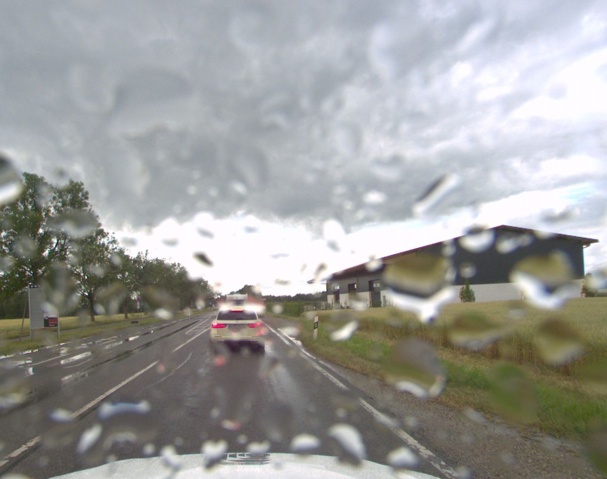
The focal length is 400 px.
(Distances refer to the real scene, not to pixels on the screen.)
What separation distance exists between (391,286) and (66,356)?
58.5 meters

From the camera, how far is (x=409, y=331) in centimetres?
1802

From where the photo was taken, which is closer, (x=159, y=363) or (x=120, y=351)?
(x=159, y=363)

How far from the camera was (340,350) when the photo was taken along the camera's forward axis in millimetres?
11195

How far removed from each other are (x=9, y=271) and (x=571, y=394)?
3402cm

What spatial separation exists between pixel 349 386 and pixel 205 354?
234 inches

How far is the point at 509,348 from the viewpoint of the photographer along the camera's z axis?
11.7m

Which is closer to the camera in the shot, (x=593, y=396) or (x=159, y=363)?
(x=593, y=396)

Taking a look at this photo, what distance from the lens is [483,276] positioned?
191 feet

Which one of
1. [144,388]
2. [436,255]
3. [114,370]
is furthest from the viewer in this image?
[436,255]

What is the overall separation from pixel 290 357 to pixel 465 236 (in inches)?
2069

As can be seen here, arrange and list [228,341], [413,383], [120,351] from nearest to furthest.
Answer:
1. [413,383]
2. [228,341]
3. [120,351]

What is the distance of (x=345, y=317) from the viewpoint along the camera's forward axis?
90.0 ft

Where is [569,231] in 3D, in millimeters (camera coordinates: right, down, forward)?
(33322, -308, 59560)

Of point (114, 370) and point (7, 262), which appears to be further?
point (7, 262)

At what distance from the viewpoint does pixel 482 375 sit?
7.67m

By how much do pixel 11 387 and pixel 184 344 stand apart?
7727 millimetres

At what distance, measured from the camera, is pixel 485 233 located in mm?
59267

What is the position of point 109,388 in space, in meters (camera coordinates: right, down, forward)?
(-3.56, 2.67, 6.61)

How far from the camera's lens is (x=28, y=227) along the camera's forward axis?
28.5 meters

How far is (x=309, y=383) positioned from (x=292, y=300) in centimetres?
5294

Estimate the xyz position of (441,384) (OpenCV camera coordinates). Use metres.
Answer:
(2.27, 2.44, 7.02)

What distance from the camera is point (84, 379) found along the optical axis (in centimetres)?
748
